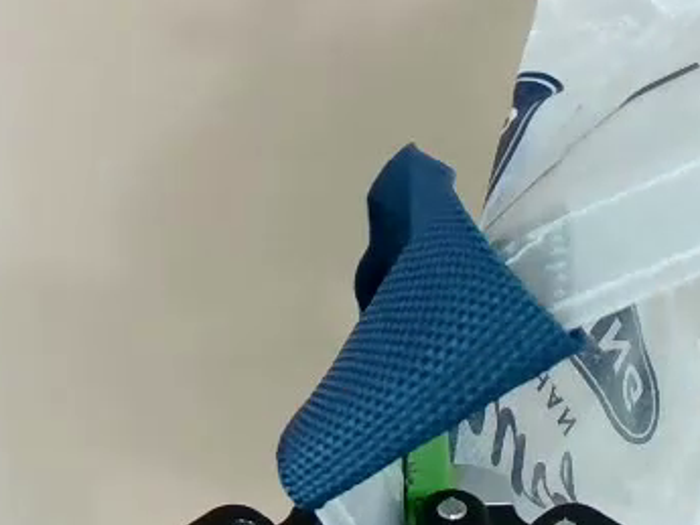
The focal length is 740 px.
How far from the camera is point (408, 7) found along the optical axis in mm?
339

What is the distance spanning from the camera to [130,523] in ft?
1.51

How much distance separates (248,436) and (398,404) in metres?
0.35

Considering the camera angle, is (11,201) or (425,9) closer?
(425,9)

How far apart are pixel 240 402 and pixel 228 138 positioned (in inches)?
5.97

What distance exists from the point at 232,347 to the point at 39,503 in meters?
0.20

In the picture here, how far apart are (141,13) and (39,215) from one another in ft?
0.43

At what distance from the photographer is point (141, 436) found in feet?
1.43

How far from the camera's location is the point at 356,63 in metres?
0.35

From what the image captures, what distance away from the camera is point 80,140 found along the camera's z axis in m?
0.38

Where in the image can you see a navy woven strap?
(425, 337)

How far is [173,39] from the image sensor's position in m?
0.36

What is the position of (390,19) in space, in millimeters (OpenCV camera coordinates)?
(18, -118, 342)

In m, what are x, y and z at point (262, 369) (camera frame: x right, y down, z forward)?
(-0.050, 0.061, 0.411)

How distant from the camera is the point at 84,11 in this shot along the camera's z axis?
0.36m

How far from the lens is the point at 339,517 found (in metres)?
0.10

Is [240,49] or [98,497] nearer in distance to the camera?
[240,49]
